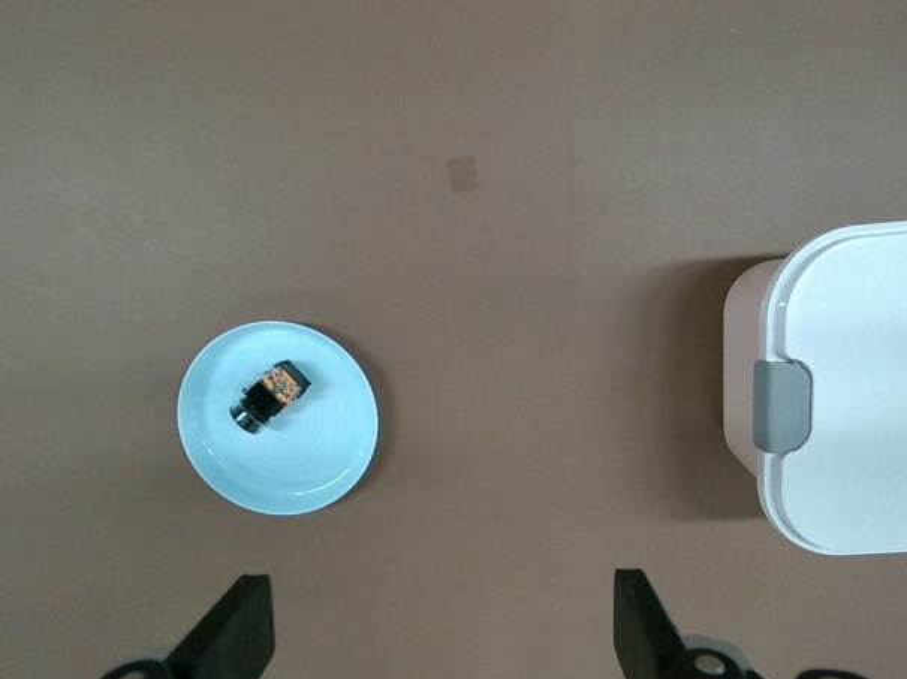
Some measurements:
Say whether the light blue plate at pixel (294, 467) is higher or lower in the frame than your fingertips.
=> higher
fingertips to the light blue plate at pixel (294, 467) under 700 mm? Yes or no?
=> yes
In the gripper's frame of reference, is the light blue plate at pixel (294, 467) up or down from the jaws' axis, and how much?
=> down by 70 mm
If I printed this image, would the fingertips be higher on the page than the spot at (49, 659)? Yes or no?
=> yes
